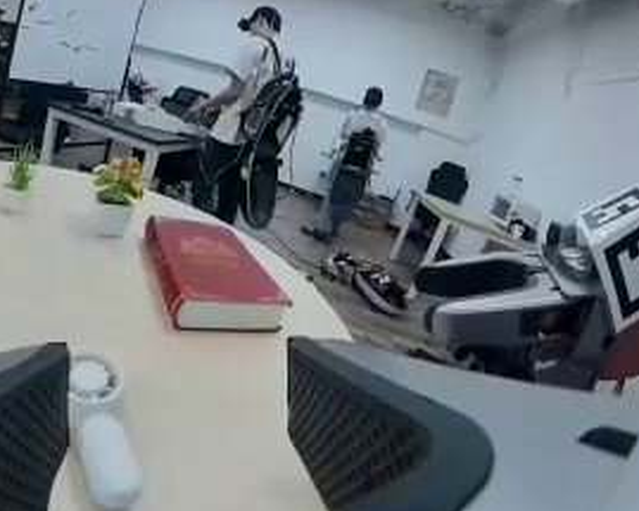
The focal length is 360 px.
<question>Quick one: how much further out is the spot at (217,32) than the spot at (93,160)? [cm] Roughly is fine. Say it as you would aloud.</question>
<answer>One hundred thirteen centimetres.</answer>
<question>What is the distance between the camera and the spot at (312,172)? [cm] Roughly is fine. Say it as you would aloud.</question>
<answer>Four hundred ninety-three centimetres.</answer>
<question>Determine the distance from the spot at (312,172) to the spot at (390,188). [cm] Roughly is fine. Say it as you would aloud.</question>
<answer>One hundred nine centimetres.</answer>
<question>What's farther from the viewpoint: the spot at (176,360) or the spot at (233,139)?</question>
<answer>The spot at (233,139).</answer>
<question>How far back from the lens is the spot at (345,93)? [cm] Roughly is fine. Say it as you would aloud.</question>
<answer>Four hundred fifty-eight centimetres.</answer>
